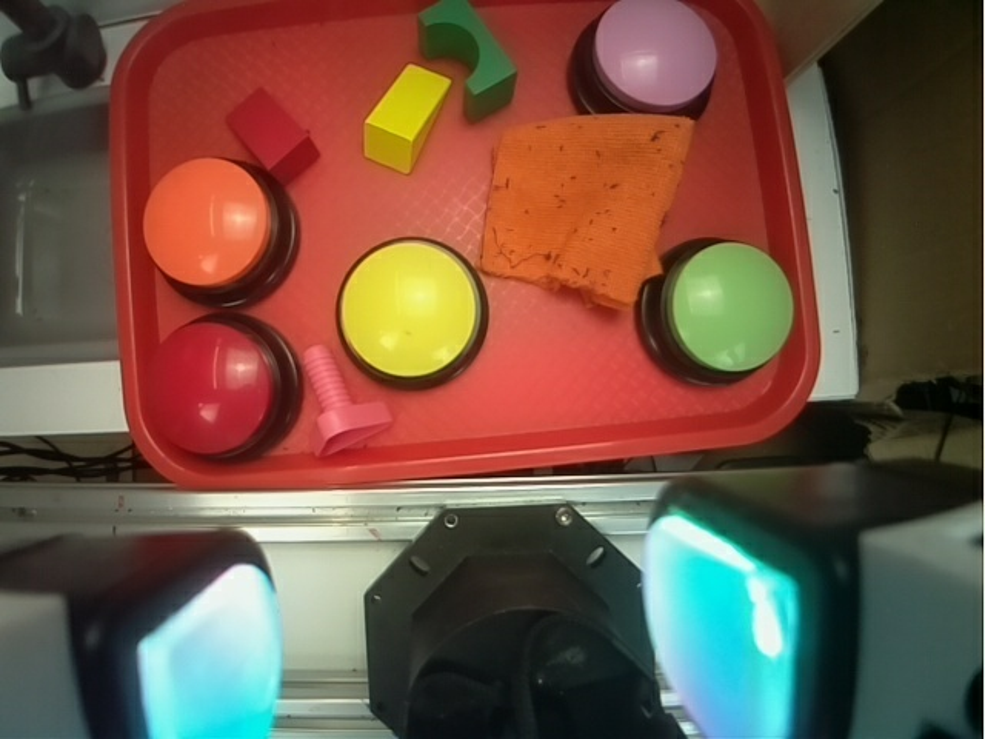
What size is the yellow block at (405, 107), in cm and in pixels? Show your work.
Physical size: about 5.9 cm
Edges: (380, 162), (423, 70)
Apparent size = sqrt((423 - 380)^2 + (162 - 70)^2) = 102 px
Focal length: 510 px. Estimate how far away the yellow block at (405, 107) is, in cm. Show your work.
Depth = focal length * physical size / apparent size = 510 * 5.9 / 102 = 29.5 cm
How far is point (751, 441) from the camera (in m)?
0.290
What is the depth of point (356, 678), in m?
0.279
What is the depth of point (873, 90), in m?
0.292
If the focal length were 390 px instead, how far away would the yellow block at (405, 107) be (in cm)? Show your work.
Depth = focal length * physical size / apparent size = 390 * 5.9 / 102 = 22.6 cm
